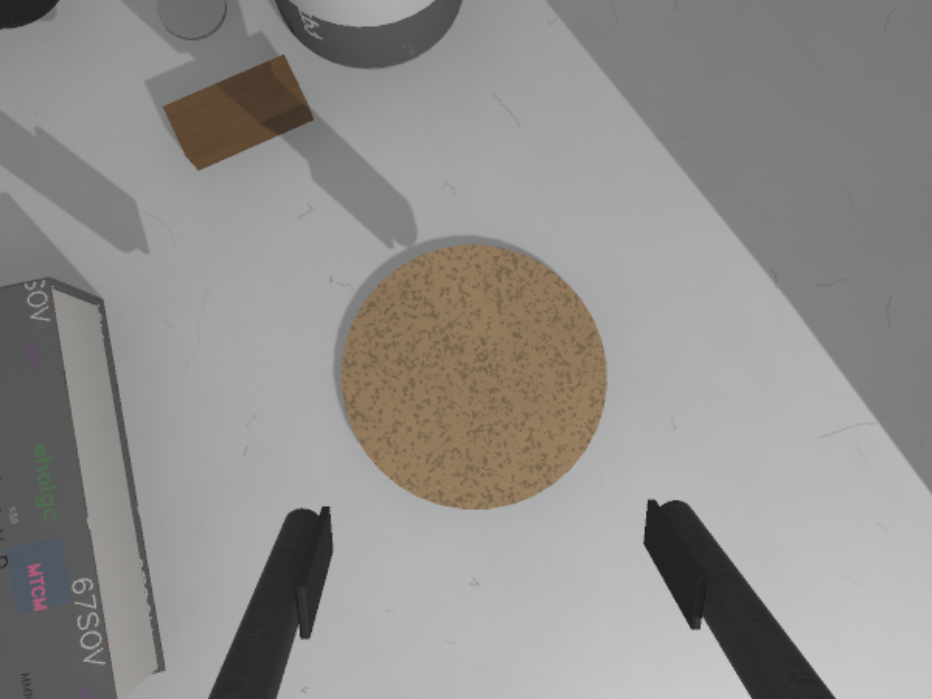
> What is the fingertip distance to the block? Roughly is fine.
7 inches
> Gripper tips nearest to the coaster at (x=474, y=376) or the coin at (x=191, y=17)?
The coaster
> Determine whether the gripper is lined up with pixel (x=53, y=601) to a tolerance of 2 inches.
No
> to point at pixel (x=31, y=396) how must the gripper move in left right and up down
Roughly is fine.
Left by 5 inches, up by 0 inches
